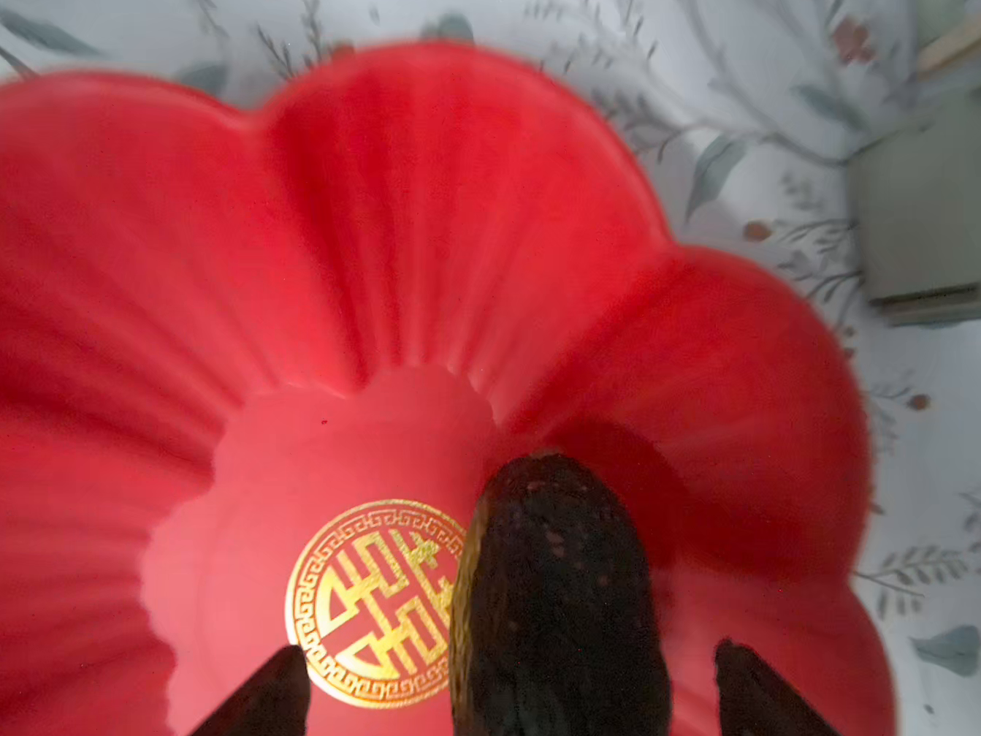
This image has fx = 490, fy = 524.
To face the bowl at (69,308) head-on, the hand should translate 9.9 centimeters left and 5.4 centimeters up.
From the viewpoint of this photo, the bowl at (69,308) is 11.1 centimeters away.
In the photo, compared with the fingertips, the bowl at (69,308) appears higher.
